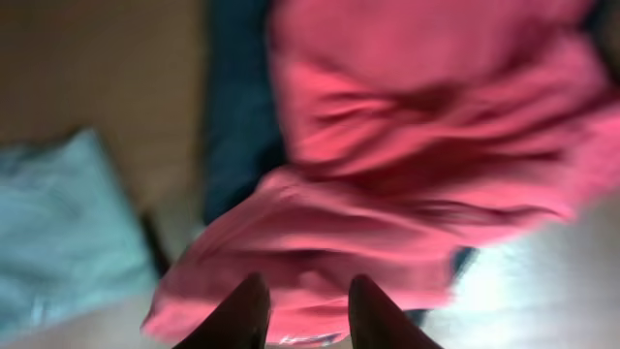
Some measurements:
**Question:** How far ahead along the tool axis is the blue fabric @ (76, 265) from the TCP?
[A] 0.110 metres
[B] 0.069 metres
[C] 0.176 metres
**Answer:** C

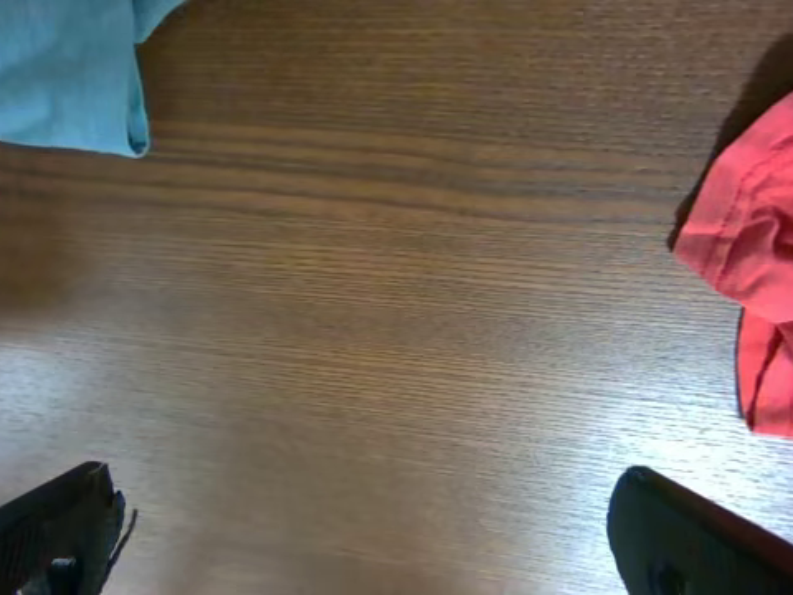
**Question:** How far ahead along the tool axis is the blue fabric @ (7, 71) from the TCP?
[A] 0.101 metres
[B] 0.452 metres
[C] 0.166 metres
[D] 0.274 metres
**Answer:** C

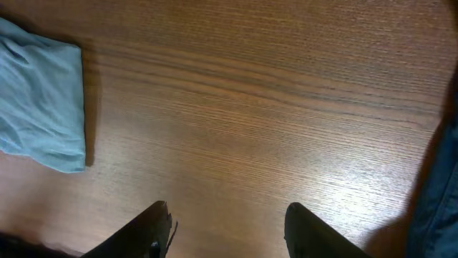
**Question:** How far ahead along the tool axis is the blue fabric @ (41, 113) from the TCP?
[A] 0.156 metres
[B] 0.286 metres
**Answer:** A

